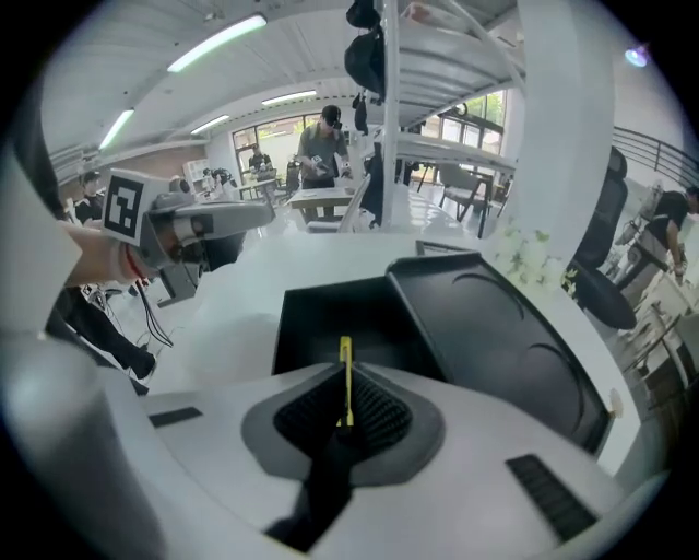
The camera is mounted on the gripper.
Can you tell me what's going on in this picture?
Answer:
A gripper holds a thin yellow item over a black open container on a white table, in a bright workshop-like room with several people in the background.
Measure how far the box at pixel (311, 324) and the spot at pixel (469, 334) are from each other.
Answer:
6.5 inches or so.
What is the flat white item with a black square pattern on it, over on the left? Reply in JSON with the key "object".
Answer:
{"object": "fiducial marker"}
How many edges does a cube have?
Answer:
12 edges
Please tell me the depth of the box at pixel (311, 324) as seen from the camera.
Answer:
7.6 inches from the camera.
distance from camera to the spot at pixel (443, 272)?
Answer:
Somewhere near 6.9 inches.
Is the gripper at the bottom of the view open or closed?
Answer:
It is closed around a thin yellow item.
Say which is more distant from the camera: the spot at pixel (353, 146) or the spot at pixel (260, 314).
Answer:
Looks like the spot at pixel (353, 146).
